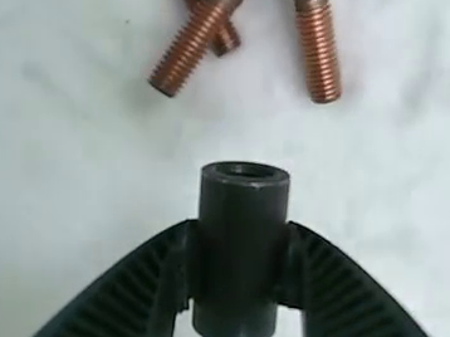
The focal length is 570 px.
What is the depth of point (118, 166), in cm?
17.3
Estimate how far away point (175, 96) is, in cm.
15.7
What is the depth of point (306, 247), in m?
0.124
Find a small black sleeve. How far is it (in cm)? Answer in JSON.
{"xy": [243, 187], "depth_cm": 11.9}
